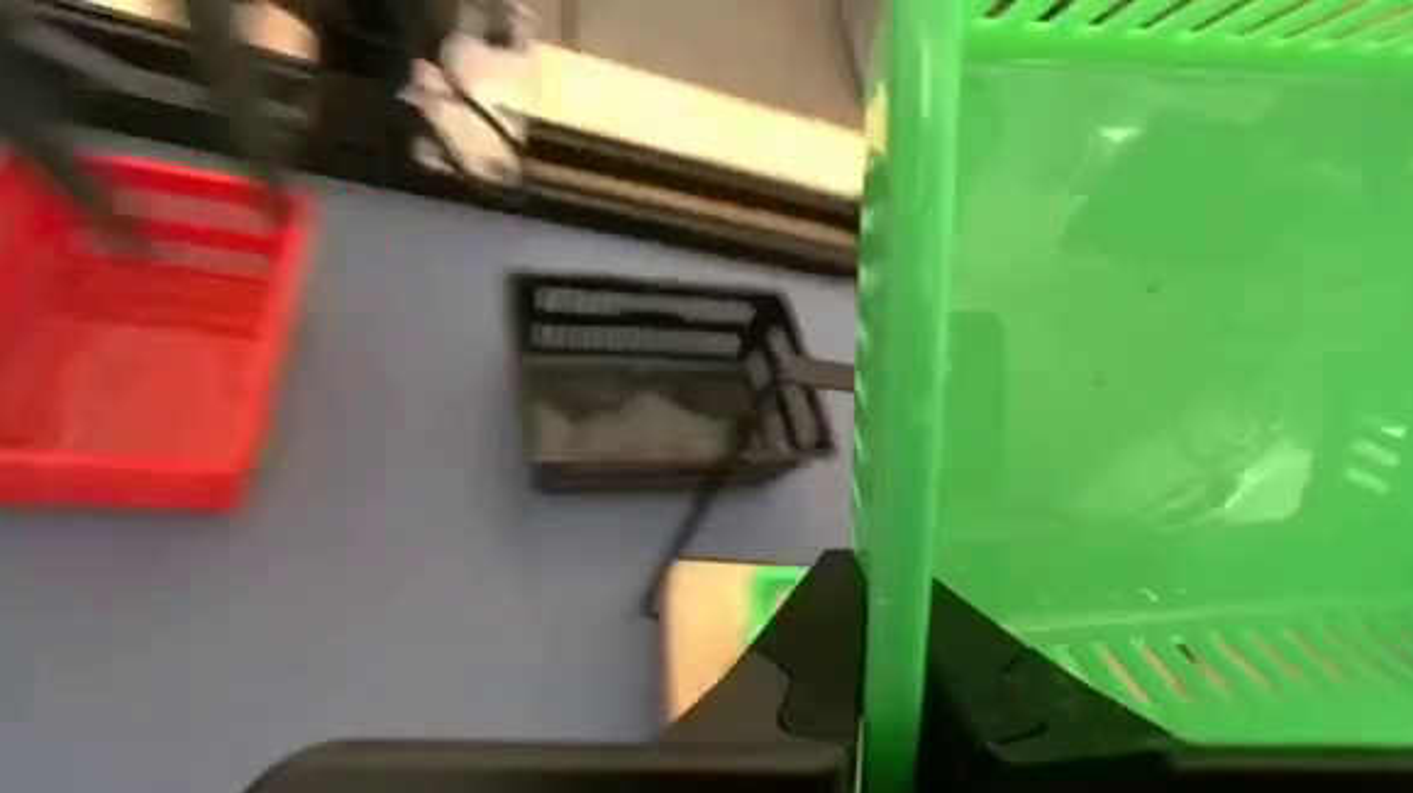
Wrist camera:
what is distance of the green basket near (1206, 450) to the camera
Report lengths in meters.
About 0.183 m from the camera.
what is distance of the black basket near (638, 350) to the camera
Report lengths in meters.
About 0.438 m from the camera.
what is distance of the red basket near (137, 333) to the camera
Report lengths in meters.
About 0.339 m from the camera.
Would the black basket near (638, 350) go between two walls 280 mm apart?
Yes
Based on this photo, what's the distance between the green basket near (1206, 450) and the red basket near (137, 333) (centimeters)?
Around 41.1 cm, point to point.
